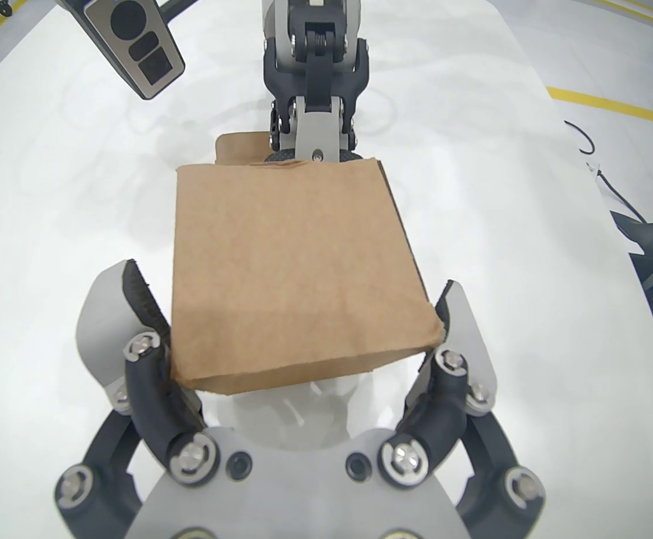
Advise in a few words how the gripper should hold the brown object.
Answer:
Grip the sides gently, without crushing.
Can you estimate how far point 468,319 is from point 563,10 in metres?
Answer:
Approx. 3.153 metres.
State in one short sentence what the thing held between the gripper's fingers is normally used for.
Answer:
It is used for packing, storing or shipping goods.
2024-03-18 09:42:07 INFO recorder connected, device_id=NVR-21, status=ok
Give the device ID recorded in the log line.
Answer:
NVR-21
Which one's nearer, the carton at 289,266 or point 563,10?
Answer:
The carton at 289,266.
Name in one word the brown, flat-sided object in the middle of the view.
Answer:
Box
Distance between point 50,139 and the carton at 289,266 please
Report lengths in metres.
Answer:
Approx. 0.254 metres.
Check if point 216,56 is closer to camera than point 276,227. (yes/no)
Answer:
No.
